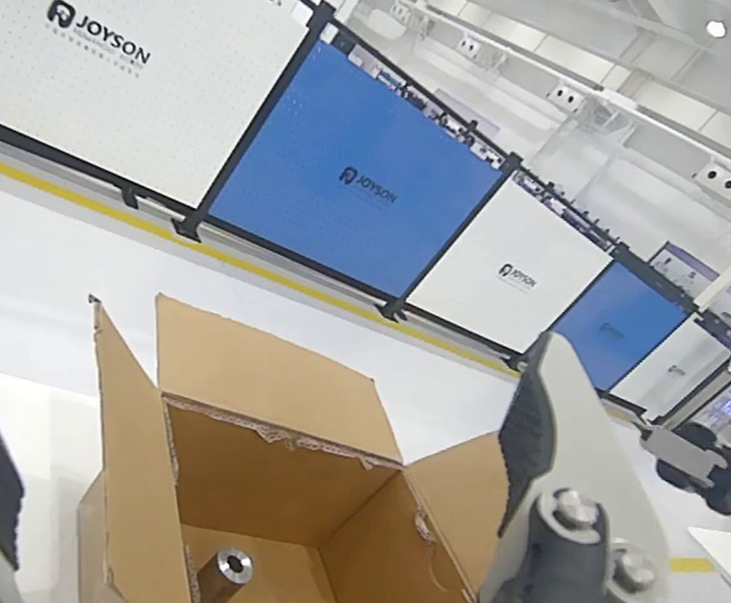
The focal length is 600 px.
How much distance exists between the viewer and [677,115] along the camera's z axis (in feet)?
22.739

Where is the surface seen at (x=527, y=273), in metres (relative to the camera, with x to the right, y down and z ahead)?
(1.011, -0.174, 4.097)

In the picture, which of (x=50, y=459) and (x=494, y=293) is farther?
(x=494, y=293)

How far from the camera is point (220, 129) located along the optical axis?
253.7cm

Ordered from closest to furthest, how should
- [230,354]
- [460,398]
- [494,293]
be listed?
[230,354]
[460,398]
[494,293]

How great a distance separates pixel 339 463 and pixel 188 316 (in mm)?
213

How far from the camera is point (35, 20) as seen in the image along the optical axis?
1939 millimetres

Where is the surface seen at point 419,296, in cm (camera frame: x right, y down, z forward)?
(32.0, -2.9, 379.1)

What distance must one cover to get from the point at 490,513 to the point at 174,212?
2402 millimetres

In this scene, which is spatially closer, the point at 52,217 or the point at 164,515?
the point at 164,515

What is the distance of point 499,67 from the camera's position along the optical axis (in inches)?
283.88

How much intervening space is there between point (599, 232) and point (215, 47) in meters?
2.827

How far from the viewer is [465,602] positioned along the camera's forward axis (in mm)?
560

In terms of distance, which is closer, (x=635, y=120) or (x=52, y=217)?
(x=52, y=217)

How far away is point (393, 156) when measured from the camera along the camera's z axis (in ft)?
10.076

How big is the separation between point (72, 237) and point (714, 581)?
402.9 cm

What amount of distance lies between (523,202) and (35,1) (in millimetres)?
2742

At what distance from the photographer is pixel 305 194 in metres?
2.962

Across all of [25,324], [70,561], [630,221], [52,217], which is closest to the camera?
[70,561]

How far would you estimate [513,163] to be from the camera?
11.367 feet

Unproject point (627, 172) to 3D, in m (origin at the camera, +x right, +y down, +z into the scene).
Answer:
(2.704, -1.352, 6.893)

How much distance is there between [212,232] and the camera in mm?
2951

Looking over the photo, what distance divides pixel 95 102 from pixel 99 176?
1.053 ft
